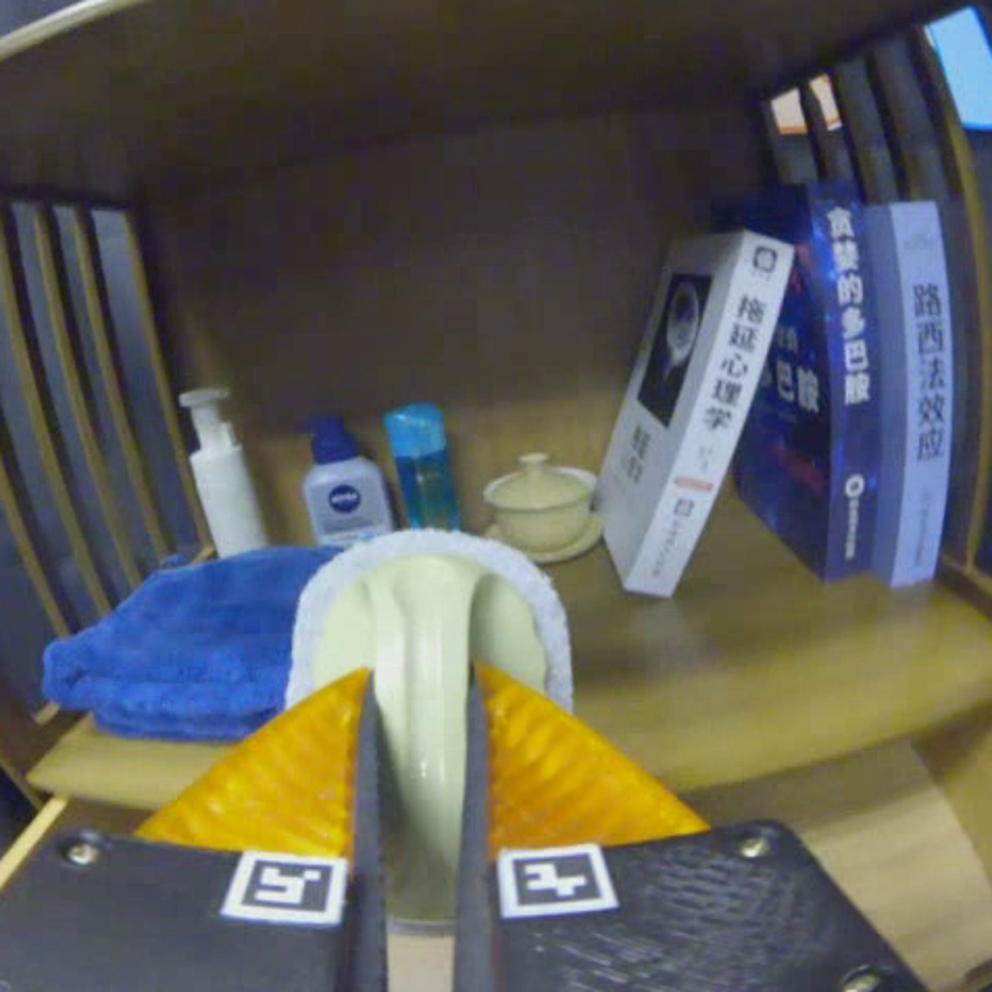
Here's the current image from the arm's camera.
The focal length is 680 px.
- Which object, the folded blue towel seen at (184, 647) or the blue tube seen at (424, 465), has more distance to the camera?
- The blue tube is deeper.
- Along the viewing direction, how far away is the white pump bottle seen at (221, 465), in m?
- The depth is 0.497 m.
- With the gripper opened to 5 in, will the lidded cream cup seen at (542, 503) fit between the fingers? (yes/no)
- Yes.
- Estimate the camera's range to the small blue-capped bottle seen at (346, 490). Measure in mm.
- I'd estimate 495 mm.
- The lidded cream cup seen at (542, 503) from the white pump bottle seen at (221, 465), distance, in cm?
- 23.8 cm
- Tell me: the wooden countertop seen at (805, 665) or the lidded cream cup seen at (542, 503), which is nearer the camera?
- The wooden countertop is closer.
